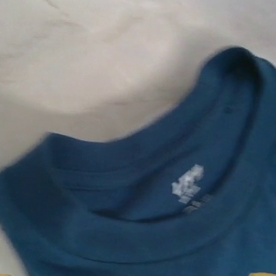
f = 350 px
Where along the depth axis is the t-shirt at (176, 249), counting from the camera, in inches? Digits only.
7.3
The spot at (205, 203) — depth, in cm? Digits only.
20.5
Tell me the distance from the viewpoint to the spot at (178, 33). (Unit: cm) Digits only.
27.4
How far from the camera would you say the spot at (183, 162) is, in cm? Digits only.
20.3
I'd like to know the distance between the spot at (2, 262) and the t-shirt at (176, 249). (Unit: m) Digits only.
0.094
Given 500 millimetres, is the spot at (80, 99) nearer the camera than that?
Yes
